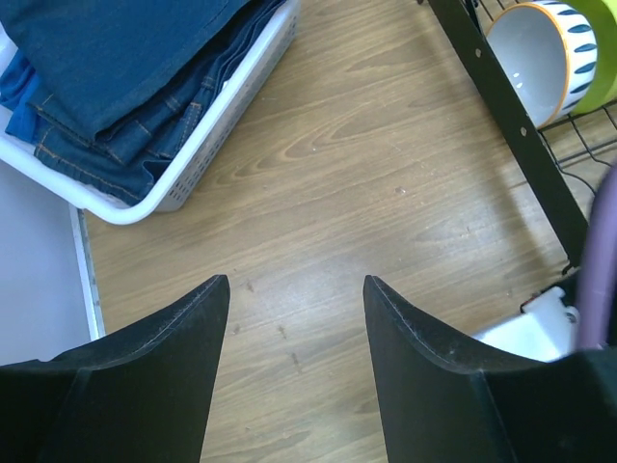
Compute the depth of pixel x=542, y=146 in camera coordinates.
33.4 centimeters
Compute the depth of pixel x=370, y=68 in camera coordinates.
45.1 centimeters
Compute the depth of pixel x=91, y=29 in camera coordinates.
36.9 centimeters
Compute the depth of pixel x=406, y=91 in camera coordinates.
43.8 centimeters
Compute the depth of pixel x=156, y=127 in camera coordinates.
36.4 centimeters
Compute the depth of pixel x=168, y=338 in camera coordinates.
8.8 centimeters
